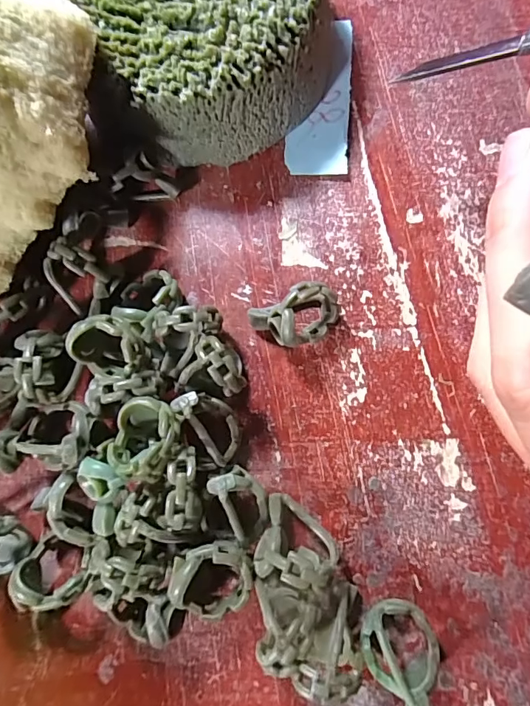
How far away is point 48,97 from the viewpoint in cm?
12.8

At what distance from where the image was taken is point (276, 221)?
179 millimetres

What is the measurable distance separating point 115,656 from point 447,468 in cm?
13.4

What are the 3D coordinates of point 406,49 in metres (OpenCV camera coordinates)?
(0.062, -0.133, 0.178)

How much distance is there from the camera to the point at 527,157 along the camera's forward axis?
79 millimetres

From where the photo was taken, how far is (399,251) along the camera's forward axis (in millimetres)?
173

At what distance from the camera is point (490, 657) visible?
6.30 inches

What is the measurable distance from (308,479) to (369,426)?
0.098 feet

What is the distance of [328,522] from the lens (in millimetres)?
169

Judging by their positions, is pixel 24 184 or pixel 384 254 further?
pixel 384 254

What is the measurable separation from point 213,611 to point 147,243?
0.14m

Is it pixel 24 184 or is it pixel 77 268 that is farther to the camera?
pixel 77 268

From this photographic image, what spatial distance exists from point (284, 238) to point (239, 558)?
11.6 cm

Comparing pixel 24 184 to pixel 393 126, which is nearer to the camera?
pixel 24 184

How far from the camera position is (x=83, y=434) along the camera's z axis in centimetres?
16.8

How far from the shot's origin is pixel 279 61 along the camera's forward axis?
146 millimetres

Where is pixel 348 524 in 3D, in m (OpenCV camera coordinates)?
(0.031, 0.061, 0.168)

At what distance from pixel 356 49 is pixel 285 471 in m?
0.18

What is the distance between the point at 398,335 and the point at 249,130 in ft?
0.32

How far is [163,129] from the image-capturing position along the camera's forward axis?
161 mm

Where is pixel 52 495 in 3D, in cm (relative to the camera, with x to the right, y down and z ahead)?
(-7.0, 4.6, 16.2)
